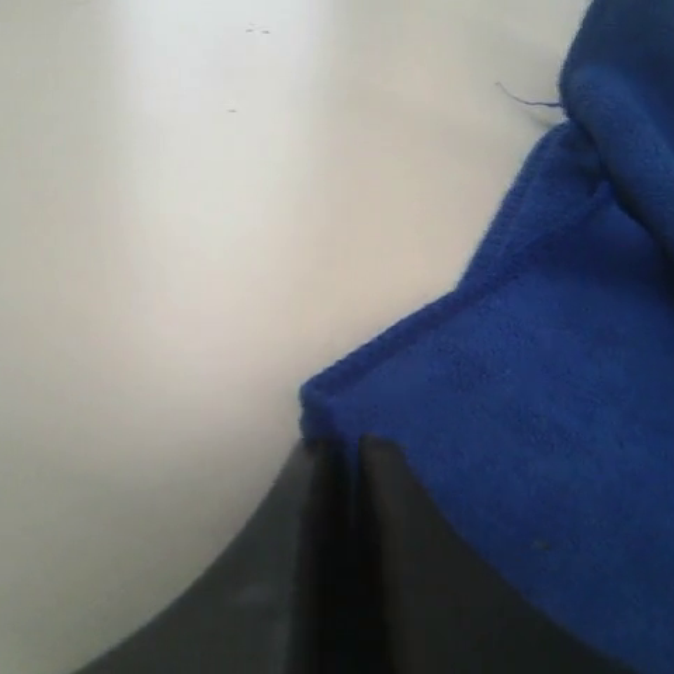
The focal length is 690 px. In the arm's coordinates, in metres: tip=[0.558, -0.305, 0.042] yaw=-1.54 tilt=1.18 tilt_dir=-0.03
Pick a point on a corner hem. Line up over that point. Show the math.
Corner hem: at (315, 400)
Spot straight below the gripper: (326, 544)
Error right in the picture ≈ -0.003 m
Error up in the picture ≈ 0.033 m
Picture right, in the arm's axes = (cos(yaw), sin(yaw)) = (cos(-1.54), sin(-1.54)) = (0.031, -1.000)
Picture up, in the arm's axes = (-sin(yaw), cos(yaw)) = (1.000, 0.031)
Move = error right × picture right + error up × picture up = -0.003 × (0.031, -1.000) + 0.033 × (1.000, 0.031) = (0.033, 0.004) m
Goal = tip + move = (0.558, -0.305) + (0.033, 0.004) = (0.591, -0.301) m
Length of the move = √(0.033² + 0.004²) = 0.033 m
Lined up before moving (within 0.02 m)? 0.033 ≥ 0.02, so no
